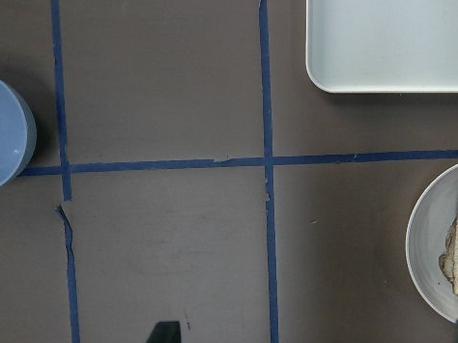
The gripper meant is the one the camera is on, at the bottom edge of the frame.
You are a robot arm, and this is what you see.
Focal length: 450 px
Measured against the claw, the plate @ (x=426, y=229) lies right.
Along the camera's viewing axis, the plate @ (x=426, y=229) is 51.5 centimetres out.
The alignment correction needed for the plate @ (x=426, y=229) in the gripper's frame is 15.4 centimetres right and 4.9 centimetres down.
